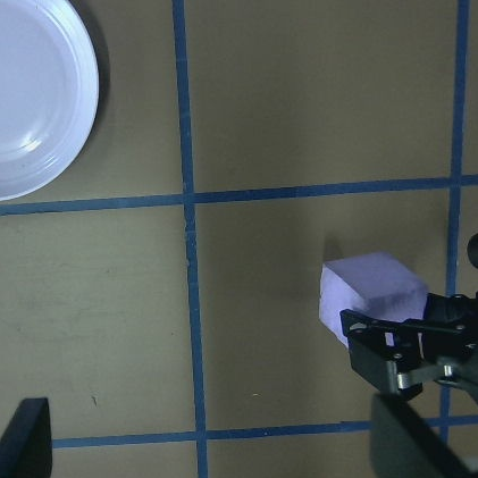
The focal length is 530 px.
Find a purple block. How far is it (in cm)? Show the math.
Pixel: (372, 285)
Opposite edges: (319, 309), (415, 274)
Apparent size = √((415 − 319)² + (309 − 274)²) = 102 px
Actual size ≈ 8.3 cm
Depth = focal length × actual size / apparent size = 530 × 8.3 / 102 = 43.1 cm
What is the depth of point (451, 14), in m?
0.441
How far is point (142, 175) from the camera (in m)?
0.470
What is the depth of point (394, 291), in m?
0.387
